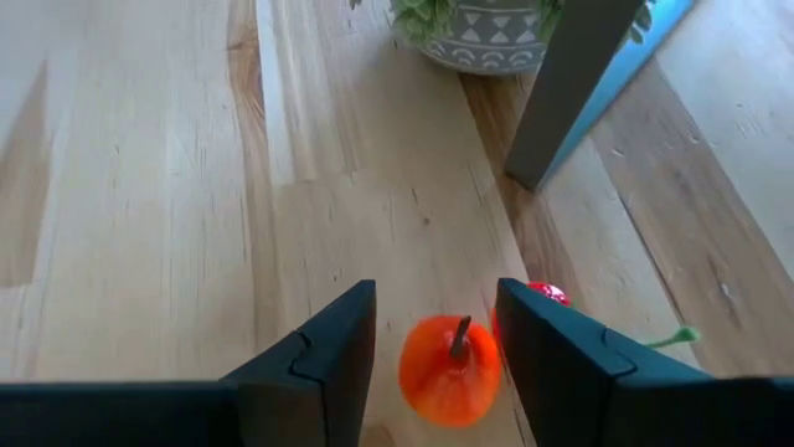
Operator: vertical offset, wrist-cam image, gripper line to the fruit near (x=450, y=365)
Roughly is fine.
Robot: The up/down offset of the fruit near (x=450, y=365) from the tool axis, in the end effector's frame, is 2 centimeters down.
